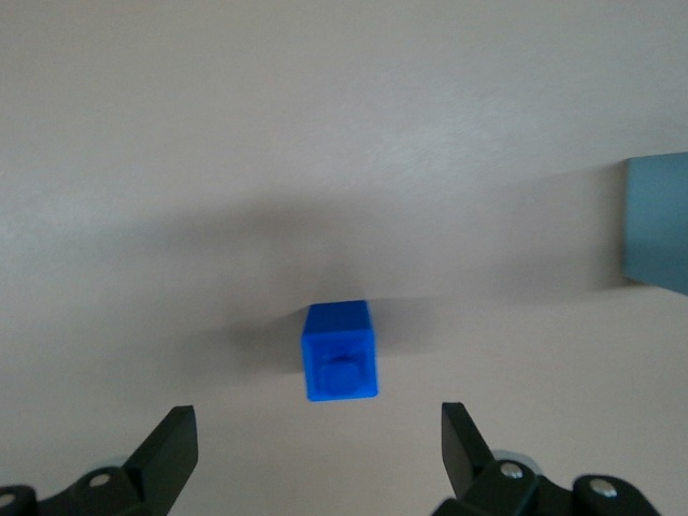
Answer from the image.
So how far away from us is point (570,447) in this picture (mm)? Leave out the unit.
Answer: 346
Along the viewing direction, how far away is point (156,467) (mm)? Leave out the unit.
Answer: 109
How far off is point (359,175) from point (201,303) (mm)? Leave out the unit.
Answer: 159
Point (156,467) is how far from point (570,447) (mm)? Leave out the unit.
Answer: 352
